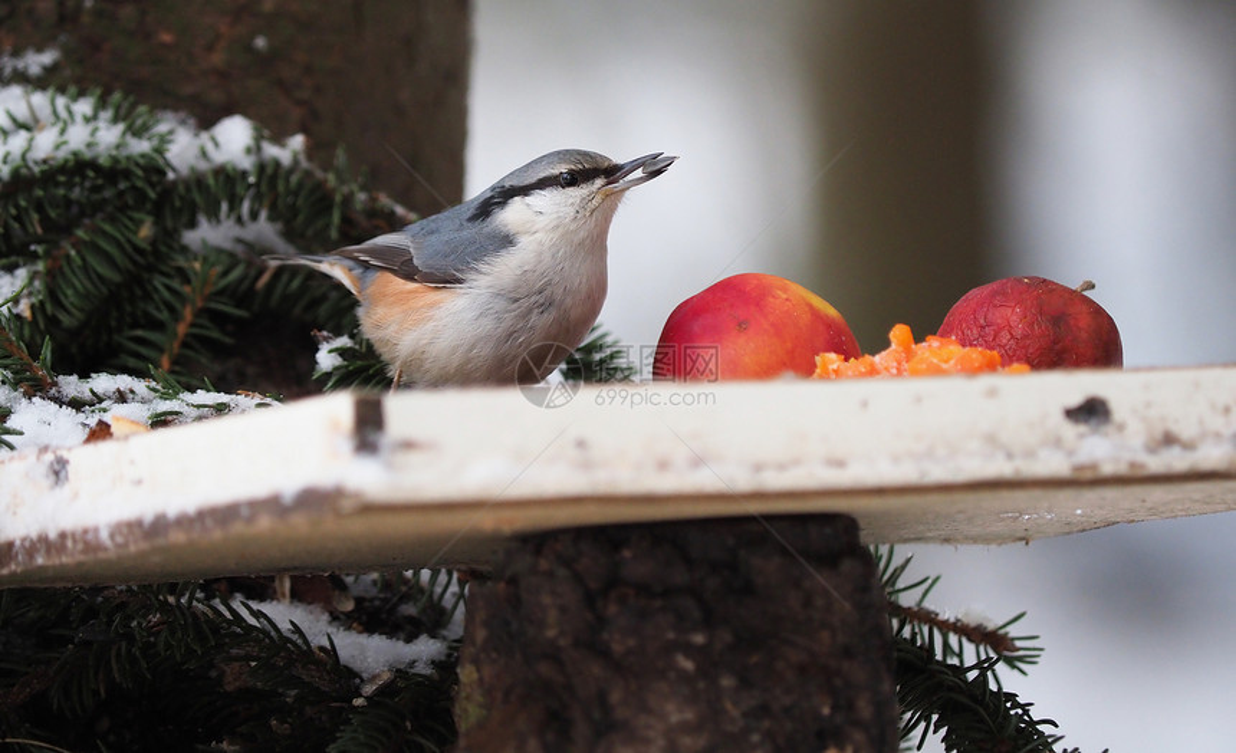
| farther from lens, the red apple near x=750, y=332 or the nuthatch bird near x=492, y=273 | The nuthatch bird. |
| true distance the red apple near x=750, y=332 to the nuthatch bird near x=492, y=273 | 18 centimetres. |
